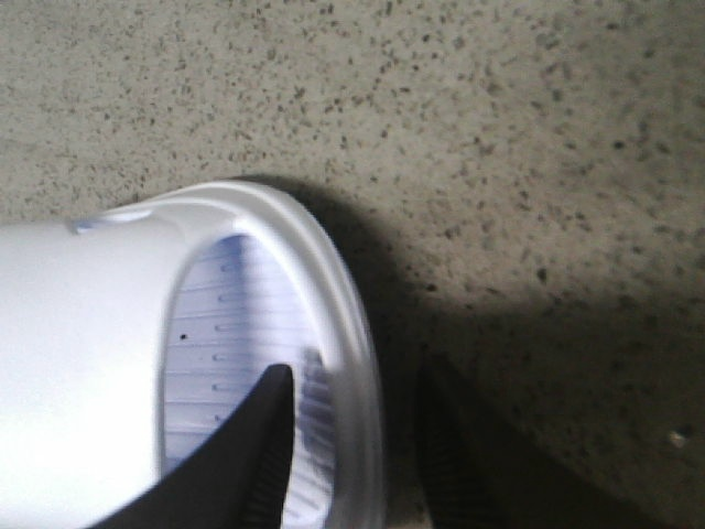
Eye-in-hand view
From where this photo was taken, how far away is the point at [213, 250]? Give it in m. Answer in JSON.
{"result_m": 0.145}
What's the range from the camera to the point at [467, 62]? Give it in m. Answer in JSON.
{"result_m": 0.128}
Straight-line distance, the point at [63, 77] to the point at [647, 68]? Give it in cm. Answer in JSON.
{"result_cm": 23.4}
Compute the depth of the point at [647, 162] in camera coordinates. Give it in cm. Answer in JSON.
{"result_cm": 10.5}
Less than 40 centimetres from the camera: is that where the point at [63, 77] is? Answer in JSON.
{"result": true}
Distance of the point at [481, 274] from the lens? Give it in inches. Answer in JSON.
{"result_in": 4.8}
